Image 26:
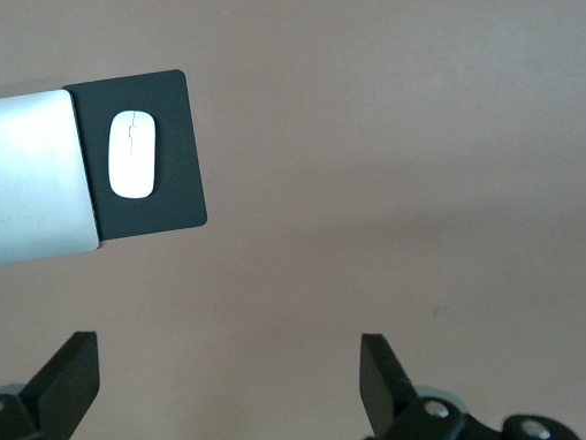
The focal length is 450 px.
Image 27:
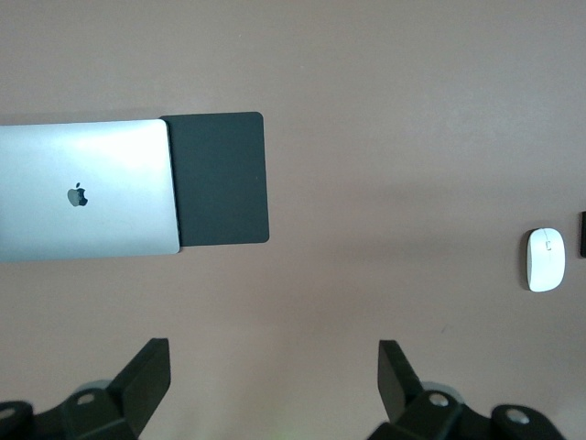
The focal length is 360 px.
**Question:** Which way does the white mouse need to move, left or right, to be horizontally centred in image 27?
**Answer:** left

